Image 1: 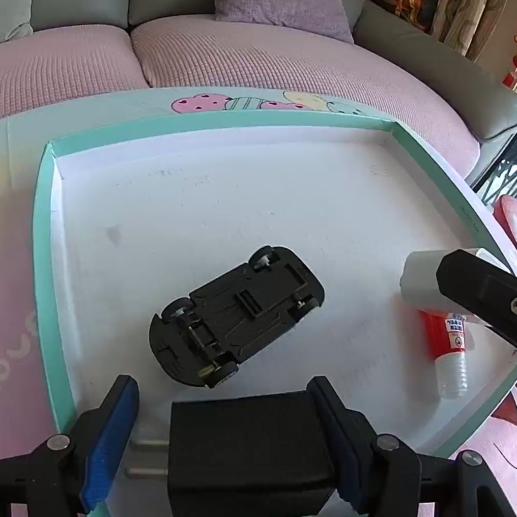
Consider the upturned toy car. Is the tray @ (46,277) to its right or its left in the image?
left
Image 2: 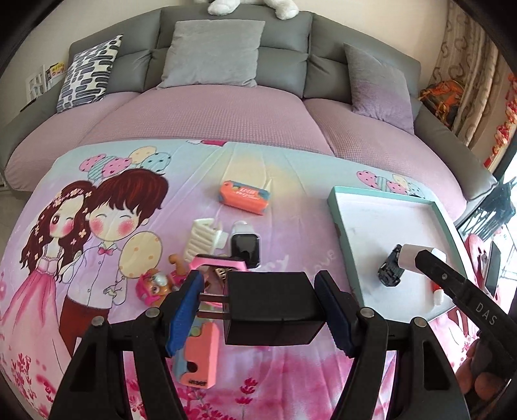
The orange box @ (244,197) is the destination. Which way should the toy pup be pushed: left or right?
right
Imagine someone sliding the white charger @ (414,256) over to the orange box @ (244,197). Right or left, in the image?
left
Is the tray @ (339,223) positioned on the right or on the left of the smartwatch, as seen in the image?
right
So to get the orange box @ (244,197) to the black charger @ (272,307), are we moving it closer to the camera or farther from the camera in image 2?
closer
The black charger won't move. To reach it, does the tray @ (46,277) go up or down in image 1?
down
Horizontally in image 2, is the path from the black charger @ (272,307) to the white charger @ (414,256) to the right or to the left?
right
